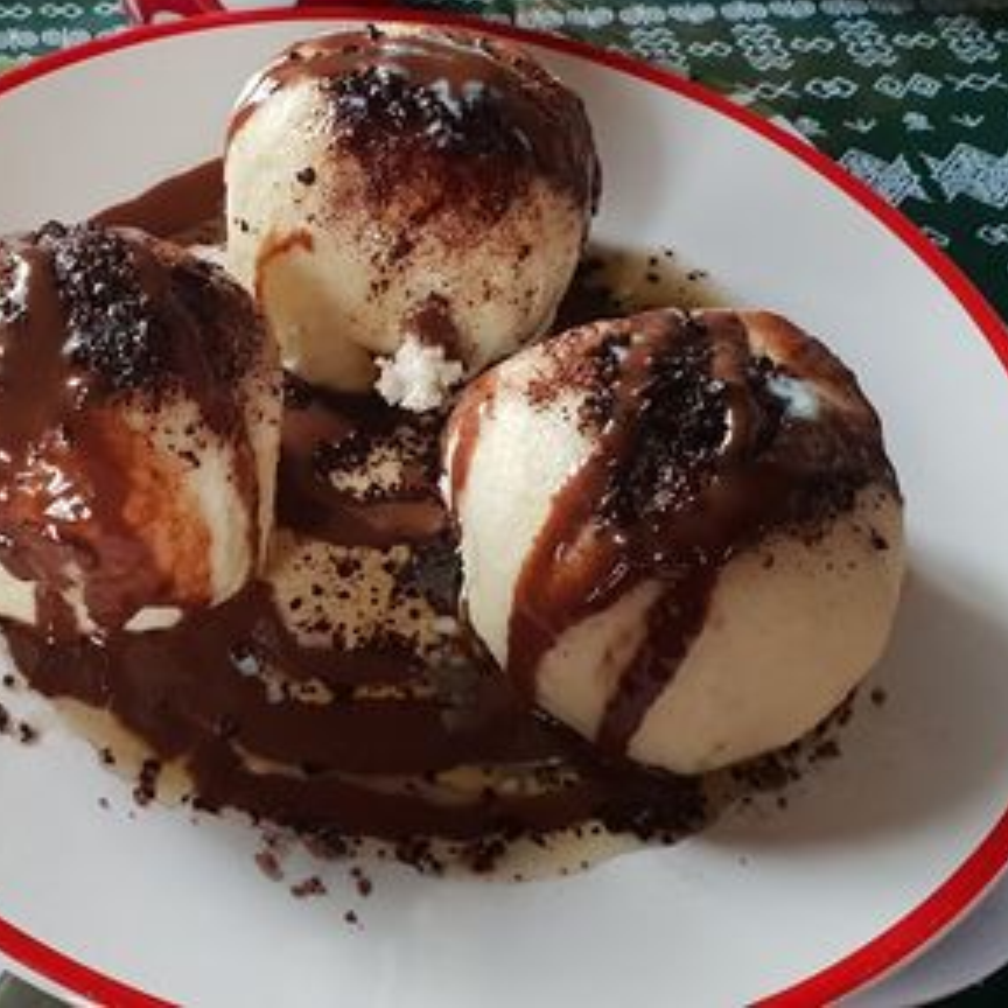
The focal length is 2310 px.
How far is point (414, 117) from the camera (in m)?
0.515
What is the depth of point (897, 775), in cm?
46.0
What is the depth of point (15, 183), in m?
0.553
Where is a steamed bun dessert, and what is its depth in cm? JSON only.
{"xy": [677, 530], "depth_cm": 44.7}
